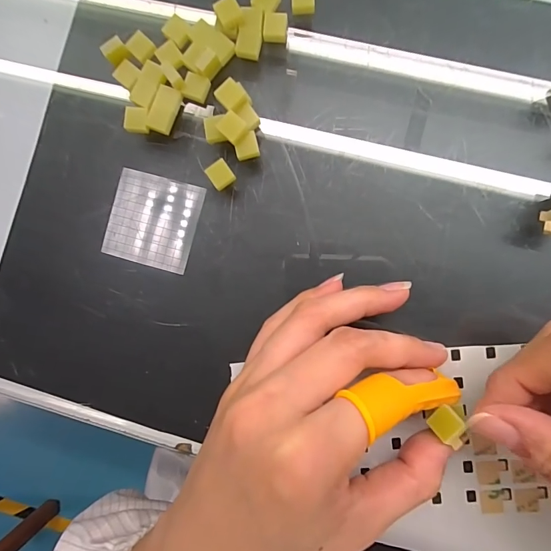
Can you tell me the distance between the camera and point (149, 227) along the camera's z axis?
8.018 ft

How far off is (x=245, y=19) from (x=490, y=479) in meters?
0.229

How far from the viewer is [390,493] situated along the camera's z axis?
134 mm

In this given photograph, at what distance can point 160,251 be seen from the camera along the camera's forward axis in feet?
8.088

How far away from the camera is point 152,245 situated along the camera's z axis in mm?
2457

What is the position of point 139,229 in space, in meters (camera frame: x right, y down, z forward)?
(-0.891, -0.303, 2.419)

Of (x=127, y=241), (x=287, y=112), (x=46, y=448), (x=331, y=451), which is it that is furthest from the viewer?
(x=127, y=241)

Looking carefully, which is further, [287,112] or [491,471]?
[287,112]

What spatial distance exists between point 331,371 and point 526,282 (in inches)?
3.89

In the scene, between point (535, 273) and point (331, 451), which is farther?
point (535, 273)

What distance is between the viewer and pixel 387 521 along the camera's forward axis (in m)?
0.133

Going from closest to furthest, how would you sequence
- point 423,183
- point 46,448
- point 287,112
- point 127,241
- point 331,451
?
1. point 331,451
2. point 423,183
3. point 287,112
4. point 46,448
5. point 127,241

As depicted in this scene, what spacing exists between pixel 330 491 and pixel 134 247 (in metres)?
2.531

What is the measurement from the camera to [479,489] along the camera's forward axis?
0.516ft

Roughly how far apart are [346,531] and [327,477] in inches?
1.35

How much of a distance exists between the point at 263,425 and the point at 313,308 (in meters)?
0.047

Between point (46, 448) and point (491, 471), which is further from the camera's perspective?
point (46, 448)

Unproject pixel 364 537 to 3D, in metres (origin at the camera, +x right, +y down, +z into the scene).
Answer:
(0.032, 0.093, 0.131)

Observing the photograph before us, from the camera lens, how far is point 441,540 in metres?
0.156

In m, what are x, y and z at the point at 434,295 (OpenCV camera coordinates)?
(0.070, 0.009, 0.163)

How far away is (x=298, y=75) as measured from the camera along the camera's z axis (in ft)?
2.965

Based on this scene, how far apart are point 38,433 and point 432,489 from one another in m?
1.926

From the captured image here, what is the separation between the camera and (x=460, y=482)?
0.521 ft
